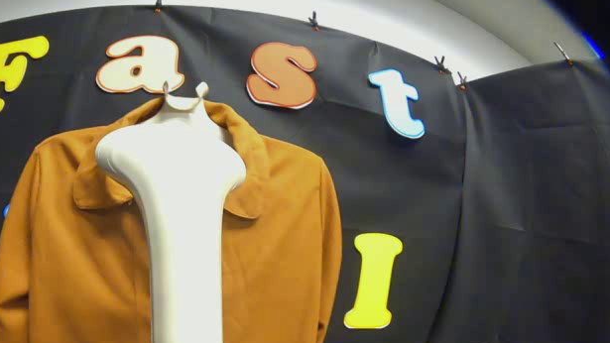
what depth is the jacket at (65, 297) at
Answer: 255 millimetres
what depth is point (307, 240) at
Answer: 383 millimetres
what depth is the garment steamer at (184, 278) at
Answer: 106 millimetres
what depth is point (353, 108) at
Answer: 962 millimetres
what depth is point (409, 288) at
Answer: 923 millimetres
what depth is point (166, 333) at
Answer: 94 millimetres
